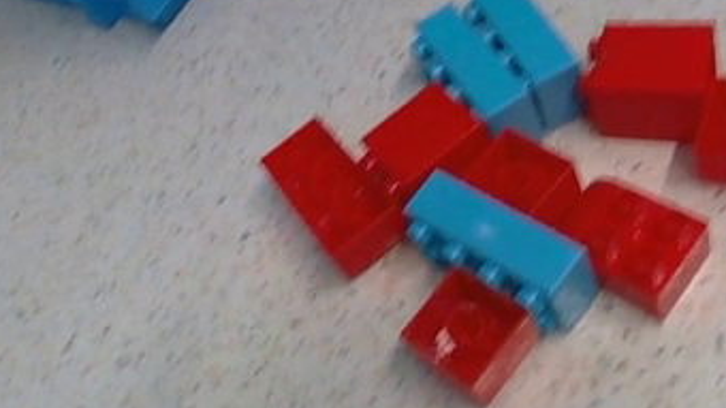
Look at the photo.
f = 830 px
(1) I'm curious how long the blue brick at 522,257 is.
Solution: roughly 6.8cm
(2) how wide the small square red plastic brick at 470,332 is?
Solution: roughly 3.5cm
(3) Tell me the width of the red lego at 650,246 in the real world.
Solution: roughly 4.3cm
(4) What's the actual width across the blue brick at 522,257?
Solution: roughly 2.5cm
(5) Please determine how far apart the blue brick at 522,257 and the red lego at 650,246 are.
Solution: roughly 4.1cm
(6) Could you estimate how far the small square red plastic brick at 470,332 is from the camera?
Solution: roughly 27.0cm
